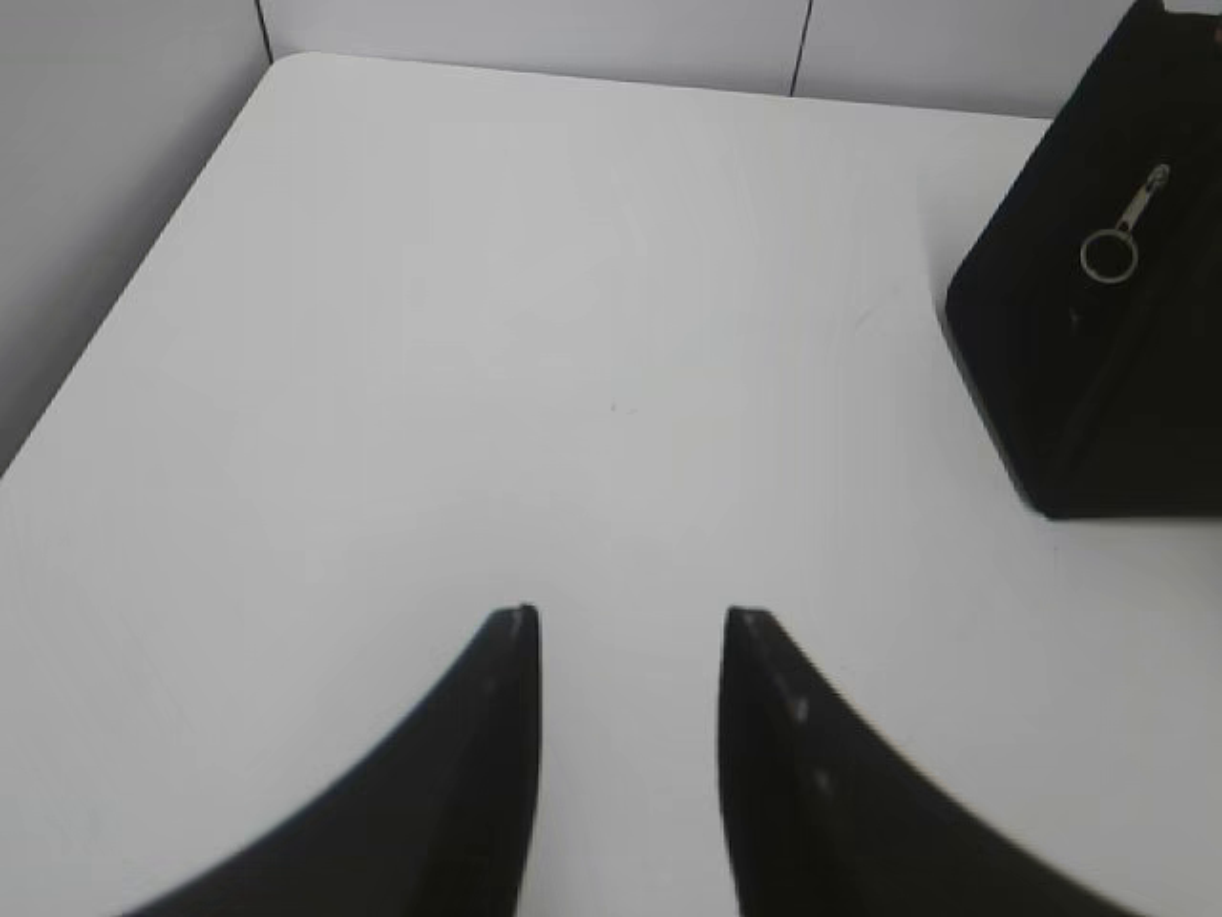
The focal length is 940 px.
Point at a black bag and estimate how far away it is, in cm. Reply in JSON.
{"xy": [1083, 304], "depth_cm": 41.7}
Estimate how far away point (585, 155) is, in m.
0.622
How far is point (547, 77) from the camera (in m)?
0.685
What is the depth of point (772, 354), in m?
0.504
